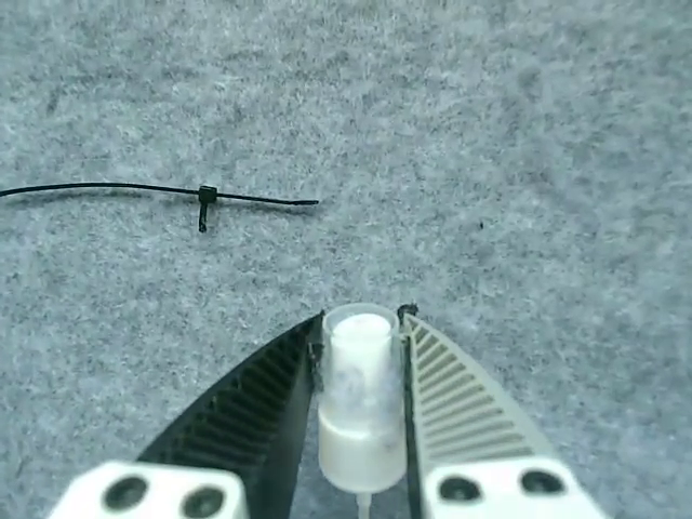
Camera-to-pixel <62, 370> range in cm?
~16.9 centimeters.
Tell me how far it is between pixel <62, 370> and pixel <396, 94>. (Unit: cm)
~14.4 centimeters.
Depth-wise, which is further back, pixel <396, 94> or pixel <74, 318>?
Pixel <74, 318>.
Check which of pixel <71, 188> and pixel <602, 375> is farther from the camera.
Pixel <71, 188>.
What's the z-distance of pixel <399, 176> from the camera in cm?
~14.2 centimeters.
